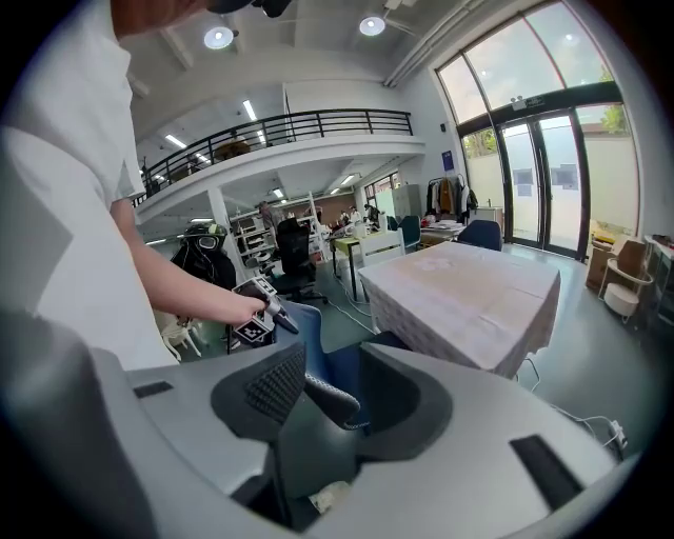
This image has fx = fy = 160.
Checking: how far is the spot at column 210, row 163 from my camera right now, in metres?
2.816 metres
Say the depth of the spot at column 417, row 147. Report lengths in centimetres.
331.7 centimetres
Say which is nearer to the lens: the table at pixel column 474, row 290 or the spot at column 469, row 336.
the spot at column 469, row 336
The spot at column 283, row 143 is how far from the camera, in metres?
2.733 metres
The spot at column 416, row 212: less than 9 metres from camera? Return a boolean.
true
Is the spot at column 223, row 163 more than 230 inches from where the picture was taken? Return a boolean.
false
